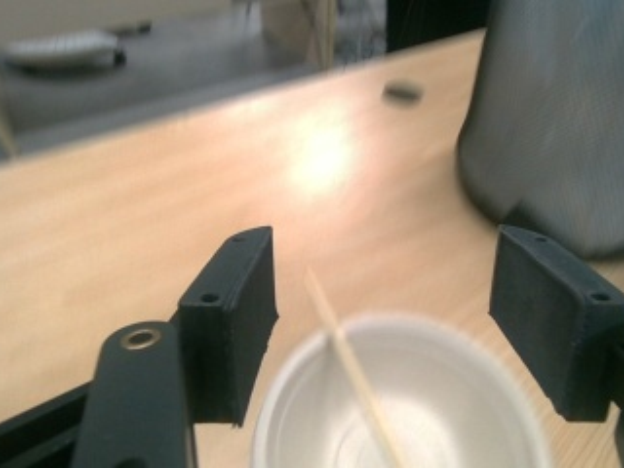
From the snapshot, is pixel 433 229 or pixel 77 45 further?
pixel 77 45

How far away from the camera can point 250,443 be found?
0.23 m

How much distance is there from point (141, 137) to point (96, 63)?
5.382 feet

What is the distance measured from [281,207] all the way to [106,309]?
0.15 m

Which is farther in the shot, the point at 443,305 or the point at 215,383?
the point at 443,305

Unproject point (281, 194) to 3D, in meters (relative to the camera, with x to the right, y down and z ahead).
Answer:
(-0.025, -0.035, 0.372)

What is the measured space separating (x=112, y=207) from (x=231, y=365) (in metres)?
0.33

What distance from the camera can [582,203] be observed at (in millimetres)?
290

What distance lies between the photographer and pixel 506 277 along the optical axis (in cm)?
9.5

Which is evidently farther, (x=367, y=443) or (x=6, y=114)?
(x=6, y=114)

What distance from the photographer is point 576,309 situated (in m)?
0.07

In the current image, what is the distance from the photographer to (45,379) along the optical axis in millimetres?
257

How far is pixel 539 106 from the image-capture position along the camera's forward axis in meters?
0.28

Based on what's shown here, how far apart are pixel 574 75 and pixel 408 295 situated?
0.579 feet

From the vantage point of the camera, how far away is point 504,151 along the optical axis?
0.31 m

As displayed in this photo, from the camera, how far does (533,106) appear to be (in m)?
0.28

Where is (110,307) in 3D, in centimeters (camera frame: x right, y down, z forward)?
(-13.4, 4.9, 29.1)

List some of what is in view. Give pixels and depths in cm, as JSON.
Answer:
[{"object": "bowl", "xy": [435, 410], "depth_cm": 23.4}, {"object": "stick", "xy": [348, 351], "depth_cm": 23.4}]
